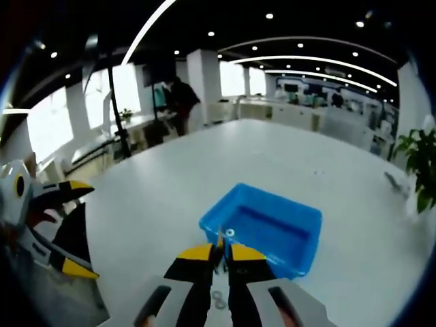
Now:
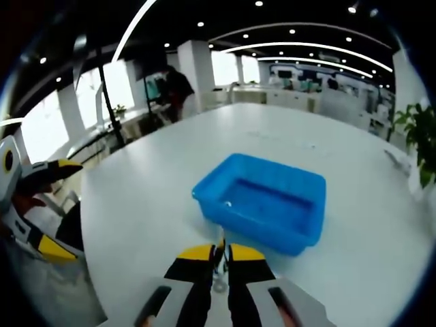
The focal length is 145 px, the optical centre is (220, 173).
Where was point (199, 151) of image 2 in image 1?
[205, 172]
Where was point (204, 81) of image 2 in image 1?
[211, 91]
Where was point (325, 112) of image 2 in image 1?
[329, 130]
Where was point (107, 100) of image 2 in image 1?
[114, 107]
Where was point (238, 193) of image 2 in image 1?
[240, 221]
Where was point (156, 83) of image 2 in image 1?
[163, 91]
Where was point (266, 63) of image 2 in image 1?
[272, 76]
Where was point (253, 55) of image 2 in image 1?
[261, 67]
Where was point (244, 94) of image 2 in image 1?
[250, 107]
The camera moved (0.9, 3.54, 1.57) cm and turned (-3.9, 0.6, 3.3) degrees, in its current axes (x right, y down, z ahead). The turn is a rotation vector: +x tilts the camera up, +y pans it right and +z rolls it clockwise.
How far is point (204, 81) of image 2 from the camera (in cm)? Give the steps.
Same point in image 1: (211, 91)
Lens distortion: too large to triangulate
Depth ~ 326.0 cm
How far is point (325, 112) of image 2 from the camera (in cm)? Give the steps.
Same point in image 1: (329, 130)
Lens distortion: too large to triangulate
Depth ~ 107.5 cm
